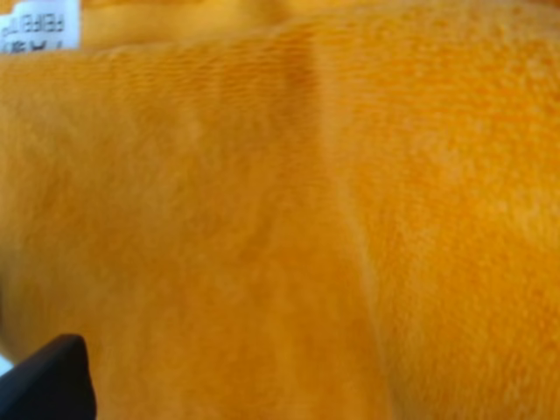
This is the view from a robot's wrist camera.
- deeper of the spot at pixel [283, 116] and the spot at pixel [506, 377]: the spot at pixel [283, 116]
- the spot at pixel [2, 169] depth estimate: 7.5 inches
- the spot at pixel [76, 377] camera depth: 4.5 inches
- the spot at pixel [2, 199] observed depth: 7.6 inches
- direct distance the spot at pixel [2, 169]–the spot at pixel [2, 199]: 0.4 inches
